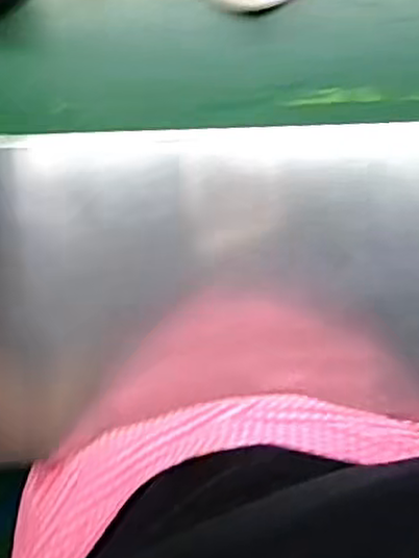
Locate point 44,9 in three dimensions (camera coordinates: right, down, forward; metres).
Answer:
(-0.116, -0.189, 0.479)

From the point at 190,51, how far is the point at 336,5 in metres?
0.11

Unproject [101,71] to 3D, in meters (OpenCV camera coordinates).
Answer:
(-0.077, -0.148, 0.491)

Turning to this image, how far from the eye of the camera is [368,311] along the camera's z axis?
53.8 centimetres

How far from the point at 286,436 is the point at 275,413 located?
0.03 metres

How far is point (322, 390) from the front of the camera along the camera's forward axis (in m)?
0.54

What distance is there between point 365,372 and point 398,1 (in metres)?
0.27

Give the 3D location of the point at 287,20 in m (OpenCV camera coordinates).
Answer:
(0.055, -0.183, 0.485)

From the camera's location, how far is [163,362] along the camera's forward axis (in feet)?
1.96

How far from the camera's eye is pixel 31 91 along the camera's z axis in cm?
49.1

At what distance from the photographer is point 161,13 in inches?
18.96

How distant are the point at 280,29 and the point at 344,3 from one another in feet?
0.16

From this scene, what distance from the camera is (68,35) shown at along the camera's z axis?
485 millimetres

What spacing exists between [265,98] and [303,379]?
0.21m

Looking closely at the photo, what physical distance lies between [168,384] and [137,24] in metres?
0.28

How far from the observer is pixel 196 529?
30.8 centimetres

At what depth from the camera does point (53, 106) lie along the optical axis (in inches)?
19.48

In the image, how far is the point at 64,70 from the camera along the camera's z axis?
49.0cm
